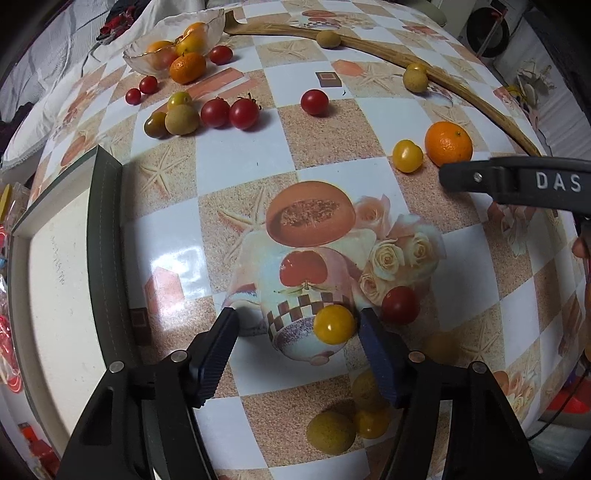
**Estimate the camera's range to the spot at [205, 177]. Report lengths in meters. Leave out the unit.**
0.140

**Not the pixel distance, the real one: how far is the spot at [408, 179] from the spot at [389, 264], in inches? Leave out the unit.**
2.5

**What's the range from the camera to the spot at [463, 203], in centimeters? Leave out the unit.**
13.8

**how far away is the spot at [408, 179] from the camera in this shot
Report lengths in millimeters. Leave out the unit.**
140

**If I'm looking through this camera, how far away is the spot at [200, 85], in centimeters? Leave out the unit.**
16.0

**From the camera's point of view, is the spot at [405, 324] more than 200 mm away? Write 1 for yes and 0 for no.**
0

